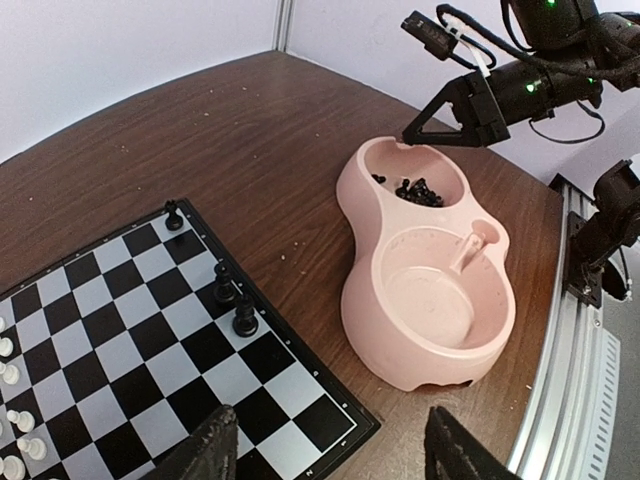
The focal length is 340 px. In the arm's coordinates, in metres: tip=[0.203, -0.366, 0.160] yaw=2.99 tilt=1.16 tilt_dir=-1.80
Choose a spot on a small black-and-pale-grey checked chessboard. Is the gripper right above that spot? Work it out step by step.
Small black-and-pale-grey checked chessboard: pixel (127, 354)
Going straight down, the gripper lands at: (298, 464)
Offset right in the image ~ -0.133 m
Offset up in the image ~ 0.061 m
Image right, in the arm's axes = (cos(yaw), sin(yaw)) = (cos(2.99), sin(2.99)) = (-0.989, 0.151)
Image up, in the arm's axes = (-sin(yaw), cos(yaw)) = (-0.151, -0.989)
Move = offset right * image right + offset up * image up = -0.133 * (-0.989, 0.151) + 0.061 * (-0.151, -0.989) = (0.122, -0.080) m
Target = tip + move = (0.203, -0.366) + (0.122, -0.080) = (0.325, -0.446) m
Length of the move = sqrt(0.122**2 + (-0.080)**2) = 0.146 m
Lined up (within 0.02 m)? 0.146 >= 0.02, so no
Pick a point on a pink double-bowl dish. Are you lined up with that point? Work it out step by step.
Pink double-bowl dish: pixel (430, 302)
Going straight down, the gripper lands at: (298, 464)
Offset right in the image ~ 0.117 m
Offset up in the image ~ 0.144 m
Image right, in the arm's axes = (cos(yaw), sin(yaw)) = (cos(2.99), sin(2.99)) = (-0.989, 0.151)
Image up, in the arm's axes = (-sin(yaw), cos(yaw)) = (-0.151, -0.989)
Move = offset right * image right + offset up * image up = 0.117 * (-0.989, 0.151) + 0.144 * (-0.151, -0.989) = (-0.137, -0.125) m
Target = tip + move = (0.203, -0.366) + (-0.137, -0.125) = (0.066, -0.491) m
Length of the move = sqrt((-0.137)**2 + (-0.125)**2) = 0.185 m
Lined up (within 0.02 m)? 0.185 >= 0.02, so no
